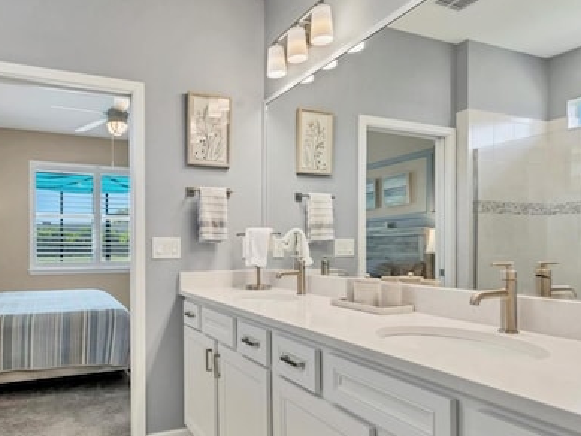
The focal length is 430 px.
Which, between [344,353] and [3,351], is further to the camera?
[3,351]

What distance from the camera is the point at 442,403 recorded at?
914 mm

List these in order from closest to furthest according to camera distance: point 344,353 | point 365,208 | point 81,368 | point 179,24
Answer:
point 344,353 < point 365,208 < point 179,24 < point 81,368

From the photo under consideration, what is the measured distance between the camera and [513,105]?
4.87 feet

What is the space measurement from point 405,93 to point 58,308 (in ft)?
9.72

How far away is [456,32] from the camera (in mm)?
1726

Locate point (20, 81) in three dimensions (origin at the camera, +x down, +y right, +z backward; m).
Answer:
(-0.72, -1.43, -2.14)

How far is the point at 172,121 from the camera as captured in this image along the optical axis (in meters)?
2.51

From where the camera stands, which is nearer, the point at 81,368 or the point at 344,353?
the point at 344,353

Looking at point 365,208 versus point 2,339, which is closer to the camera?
point 365,208

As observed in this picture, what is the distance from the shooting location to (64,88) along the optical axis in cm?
229

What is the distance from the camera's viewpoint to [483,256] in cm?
156

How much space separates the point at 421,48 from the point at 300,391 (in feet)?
4.56

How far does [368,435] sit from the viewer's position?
3.56 feet

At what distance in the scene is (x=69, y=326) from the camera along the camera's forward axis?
10.3 feet

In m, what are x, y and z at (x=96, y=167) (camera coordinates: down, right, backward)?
(-0.67, -2.62, -5.55)

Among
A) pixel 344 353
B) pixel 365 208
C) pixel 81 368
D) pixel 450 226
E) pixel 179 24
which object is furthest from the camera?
pixel 81 368

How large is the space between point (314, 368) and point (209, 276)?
4.52ft

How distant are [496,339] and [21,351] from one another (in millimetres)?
3132

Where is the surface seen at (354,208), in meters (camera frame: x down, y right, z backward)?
(-0.04, 0.29, -2.14)

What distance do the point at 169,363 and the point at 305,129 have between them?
155 centimetres

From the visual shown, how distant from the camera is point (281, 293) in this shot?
7.82ft

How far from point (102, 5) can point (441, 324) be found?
91.9 inches
